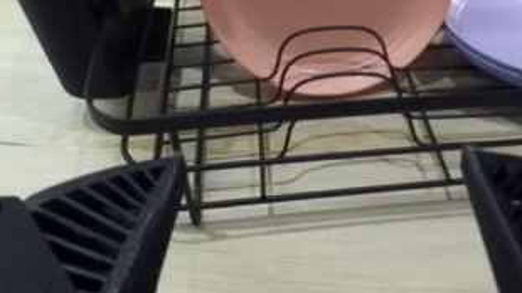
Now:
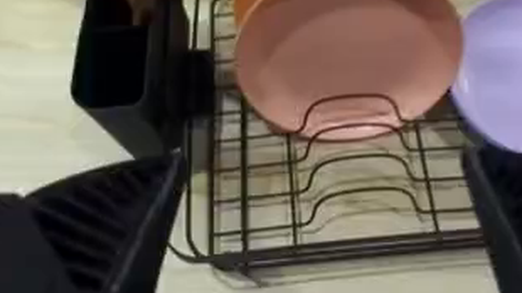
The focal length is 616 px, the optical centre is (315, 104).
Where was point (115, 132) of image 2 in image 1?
[47, 27]
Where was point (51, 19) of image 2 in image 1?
[0, 6]
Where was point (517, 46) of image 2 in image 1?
[512, 6]
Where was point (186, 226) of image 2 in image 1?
hidden
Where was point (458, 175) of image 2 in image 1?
[462, 125]
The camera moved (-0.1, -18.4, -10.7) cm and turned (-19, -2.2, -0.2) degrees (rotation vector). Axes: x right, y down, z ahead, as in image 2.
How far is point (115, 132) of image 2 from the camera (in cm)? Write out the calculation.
Match in image 1: (47, 27)
Lens distortion: small
Corrected for the turn = (47, 27) rotated by (19, 2.2, 0.2) degrees = (49, -196)
Parallax in y = -196 − 132 = -328 px
Pixels from centre = -196 − 104 = -300 px
Depth = (focal length × move down − pixels from centre × move ahead) ÷ parallax = (616 × (-18.4) − (-300) × (-10.7)) ÷ (-328) = (-11334.4 − 3210) ÷ (-328) = -14544.4 ÷ (-328) = 44.3 cm
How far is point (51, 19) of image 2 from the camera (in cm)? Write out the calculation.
Match in image 1: (0, 6)
Lens distortion: small
Corrected for the turn = (0, 6) rotated by (19, 2.2, 0.2) degrees = (-5, -221)
Parallax in y = -221 − 19 = -240 px
Pixels from centre = -221 − 104 = -325 px
Depth = (focal length × move down − pixels from centre × move ahead) ÷ parallax = (616 × (-18.4) − (-325) × (-10.7)) ÷ (-240) = (-11334.4 − 3477.5) ÷ (-240) = -14811.9 ÷ (-240) = 61.7 cm
